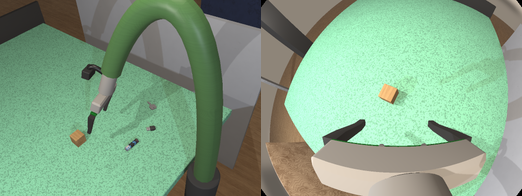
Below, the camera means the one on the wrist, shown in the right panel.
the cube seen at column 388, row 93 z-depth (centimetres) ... 23.0
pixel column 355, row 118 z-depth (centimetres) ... 26.7
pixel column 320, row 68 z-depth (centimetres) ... 35.3
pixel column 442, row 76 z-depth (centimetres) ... 25.2
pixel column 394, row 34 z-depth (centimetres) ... 31.9
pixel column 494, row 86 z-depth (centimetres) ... 20.9
